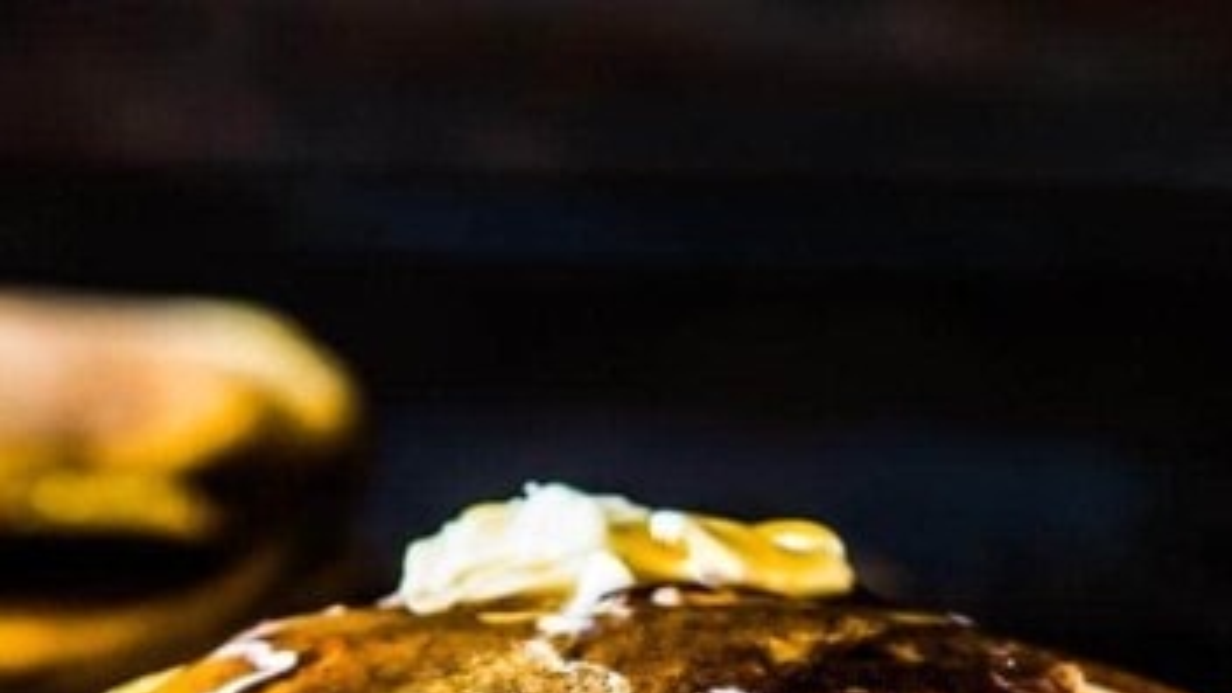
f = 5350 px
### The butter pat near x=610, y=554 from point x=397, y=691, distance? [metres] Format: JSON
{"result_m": 0.038}

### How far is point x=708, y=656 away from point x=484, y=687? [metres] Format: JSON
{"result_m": 0.022}

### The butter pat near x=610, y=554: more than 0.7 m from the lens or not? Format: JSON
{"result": false}

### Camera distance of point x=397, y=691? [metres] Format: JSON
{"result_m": 0.520}

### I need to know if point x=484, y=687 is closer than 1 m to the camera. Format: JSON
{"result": true}

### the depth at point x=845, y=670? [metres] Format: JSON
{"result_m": 0.518}

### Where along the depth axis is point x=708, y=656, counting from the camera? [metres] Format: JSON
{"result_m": 0.520}

